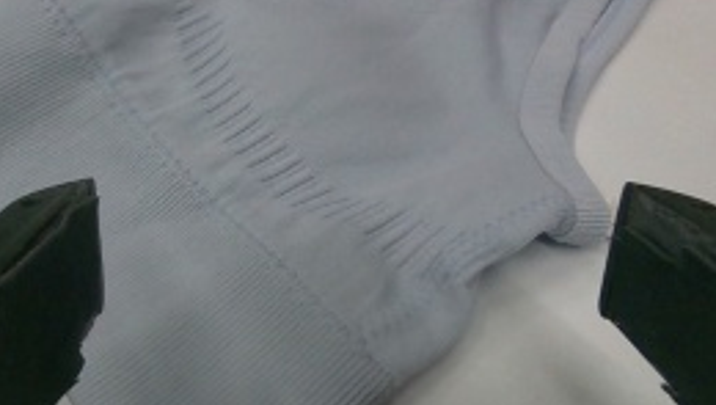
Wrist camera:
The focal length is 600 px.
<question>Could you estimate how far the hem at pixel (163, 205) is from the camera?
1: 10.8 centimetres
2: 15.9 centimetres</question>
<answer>2</answer>
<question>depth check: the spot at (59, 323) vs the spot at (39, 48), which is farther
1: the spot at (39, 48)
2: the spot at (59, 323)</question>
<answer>1</answer>
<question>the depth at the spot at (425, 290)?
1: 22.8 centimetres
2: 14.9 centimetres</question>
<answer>2</answer>
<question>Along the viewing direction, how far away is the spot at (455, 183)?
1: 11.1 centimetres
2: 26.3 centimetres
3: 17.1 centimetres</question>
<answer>3</answer>
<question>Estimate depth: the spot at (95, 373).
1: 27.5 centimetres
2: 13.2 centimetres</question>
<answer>2</answer>
